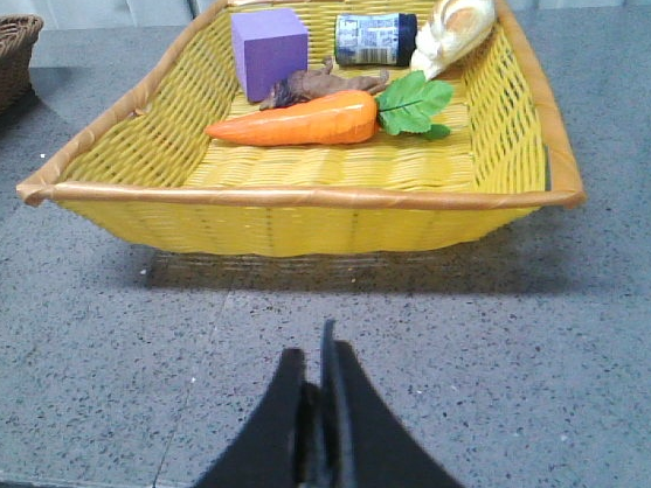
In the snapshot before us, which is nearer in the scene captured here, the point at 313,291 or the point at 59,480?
the point at 59,480

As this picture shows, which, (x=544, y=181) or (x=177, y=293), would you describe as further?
(x=177, y=293)

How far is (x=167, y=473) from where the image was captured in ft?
0.853

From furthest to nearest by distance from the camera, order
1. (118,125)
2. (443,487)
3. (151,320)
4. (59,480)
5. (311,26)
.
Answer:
(311,26), (118,125), (151,320), (59,480), (443,487)

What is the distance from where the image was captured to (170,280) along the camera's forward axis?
14.24 inches

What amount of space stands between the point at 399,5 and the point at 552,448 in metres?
0.462

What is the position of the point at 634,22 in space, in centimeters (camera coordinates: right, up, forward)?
(33.9, 24.4, 64.6)

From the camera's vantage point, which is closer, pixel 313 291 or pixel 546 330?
pixel 546 330

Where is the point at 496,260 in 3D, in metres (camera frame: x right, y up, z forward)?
(0.104, -0.010, 0.355)

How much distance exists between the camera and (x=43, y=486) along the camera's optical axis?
260mm

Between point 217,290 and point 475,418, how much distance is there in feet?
0.543

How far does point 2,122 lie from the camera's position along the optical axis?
566 mm

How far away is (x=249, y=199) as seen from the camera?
0.287 meters

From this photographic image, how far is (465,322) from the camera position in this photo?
31.7 cm

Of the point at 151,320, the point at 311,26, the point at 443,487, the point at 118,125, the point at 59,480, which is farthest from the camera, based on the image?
the point at 311,26

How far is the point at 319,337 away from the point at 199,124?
0.248 m

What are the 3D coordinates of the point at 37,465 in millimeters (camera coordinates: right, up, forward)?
(-134, -103, 268)

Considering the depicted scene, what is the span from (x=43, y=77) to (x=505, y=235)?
0.552 meters

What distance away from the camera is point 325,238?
318 mm

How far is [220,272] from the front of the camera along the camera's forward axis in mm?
364

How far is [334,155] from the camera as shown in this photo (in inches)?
17.71

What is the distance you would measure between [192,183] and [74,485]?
9.08 inches

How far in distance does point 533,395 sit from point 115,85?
0.530 meters
